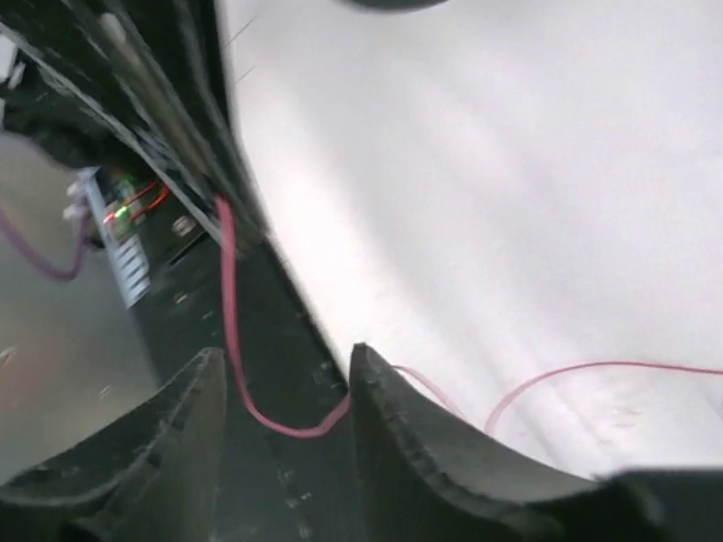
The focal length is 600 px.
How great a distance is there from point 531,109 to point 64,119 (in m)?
0.318

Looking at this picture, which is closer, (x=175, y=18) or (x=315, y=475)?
(x=175, y=18)

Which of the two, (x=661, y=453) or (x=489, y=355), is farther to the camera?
(x=489, y=355)

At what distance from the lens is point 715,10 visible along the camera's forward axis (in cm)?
33.2

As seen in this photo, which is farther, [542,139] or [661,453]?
[542,139]

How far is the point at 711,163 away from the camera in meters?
0.314

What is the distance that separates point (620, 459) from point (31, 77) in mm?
417

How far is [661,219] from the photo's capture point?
1.038 feet

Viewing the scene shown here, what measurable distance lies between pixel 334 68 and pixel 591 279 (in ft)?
0.754

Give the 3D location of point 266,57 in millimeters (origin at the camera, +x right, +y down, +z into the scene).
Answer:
(-75, -167, 463)

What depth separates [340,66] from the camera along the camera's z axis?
1.405 feet

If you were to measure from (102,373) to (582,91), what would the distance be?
0.392 metres

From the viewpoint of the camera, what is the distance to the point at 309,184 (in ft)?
1.356

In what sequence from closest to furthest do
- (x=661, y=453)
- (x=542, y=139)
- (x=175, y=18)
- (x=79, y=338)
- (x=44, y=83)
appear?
1. (x=175, y=18)
2. (x=661, y=453)
3. (x=542, y=139)
4. (x=44, y=83)
5. (x=79, y=338)

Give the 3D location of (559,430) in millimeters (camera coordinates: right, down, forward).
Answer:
(98, 81, 310)

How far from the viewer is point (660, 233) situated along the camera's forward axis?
0.315m

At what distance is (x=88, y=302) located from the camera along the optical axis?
48.4cm

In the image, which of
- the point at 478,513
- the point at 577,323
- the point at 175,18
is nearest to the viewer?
the point at 478,513

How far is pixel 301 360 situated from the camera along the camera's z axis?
382 millimetres

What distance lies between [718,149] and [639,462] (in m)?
0.158

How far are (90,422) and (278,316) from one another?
19.0 centimetres

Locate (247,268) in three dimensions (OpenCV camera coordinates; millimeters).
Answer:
(-82, -2, 419)

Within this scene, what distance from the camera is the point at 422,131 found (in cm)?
38.6
